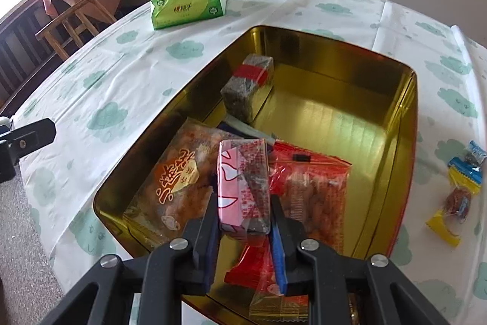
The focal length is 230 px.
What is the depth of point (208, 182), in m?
0.147
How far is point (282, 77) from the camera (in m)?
0.243
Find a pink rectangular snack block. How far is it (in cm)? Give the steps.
Position in the image: (244, 197)
Edges: (218, 189), (268, 188)
Size in the image = sqrt((268 - 218)^2 + (189 - 188)^2) = 50 px
Real size ≈ 2.3 cm
Distance = focal length * real size / size in the image = 230 * 2.3 / 50 = 10.6 cm
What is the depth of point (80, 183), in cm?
20.2
